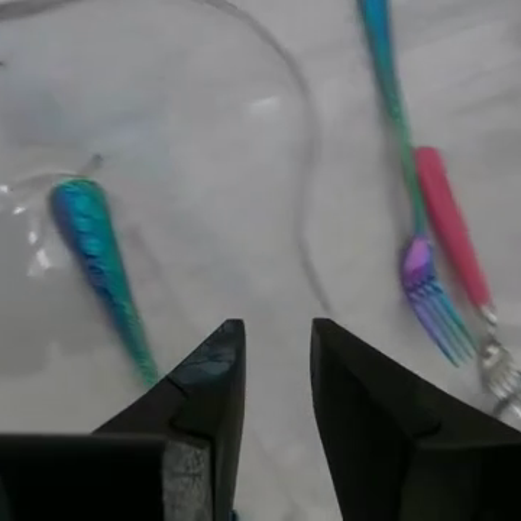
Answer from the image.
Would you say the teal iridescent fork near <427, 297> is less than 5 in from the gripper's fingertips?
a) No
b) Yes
a
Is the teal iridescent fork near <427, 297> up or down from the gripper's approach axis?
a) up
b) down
b
